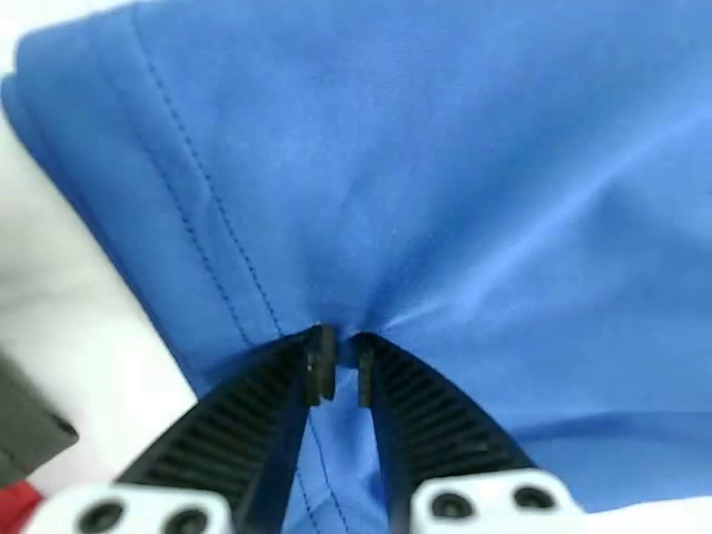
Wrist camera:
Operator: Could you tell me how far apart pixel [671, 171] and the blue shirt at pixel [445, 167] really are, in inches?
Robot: They're about 2.1 in apart.
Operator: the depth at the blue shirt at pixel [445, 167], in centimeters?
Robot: The depth is 11.5 cm.
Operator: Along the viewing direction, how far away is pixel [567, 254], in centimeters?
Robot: Looks like 12.9 cm.
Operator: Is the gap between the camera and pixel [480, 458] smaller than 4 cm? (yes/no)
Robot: no
